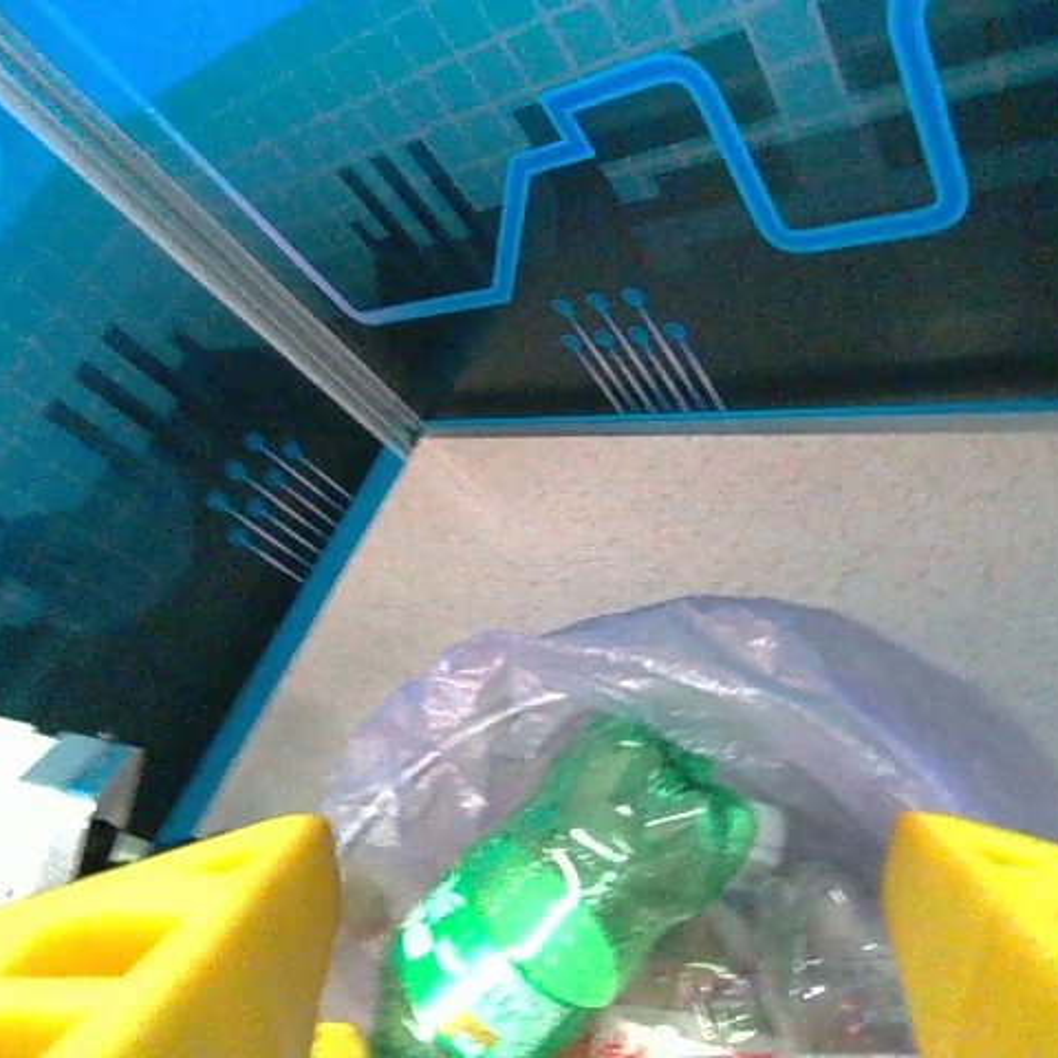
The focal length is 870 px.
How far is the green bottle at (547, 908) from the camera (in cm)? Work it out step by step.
Real size ≈ 5.8 cm
Edge pixels: (480, 843), (626, 983)
Size in the image = √((626 - 480)² + (983 - 843)²) = 202 px
Distance = focal length × real size / size in the image = 870 × 5.8 / 202 = 25.0 cm
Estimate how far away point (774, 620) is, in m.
0.227
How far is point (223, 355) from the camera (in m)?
0.857
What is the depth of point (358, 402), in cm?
96.1
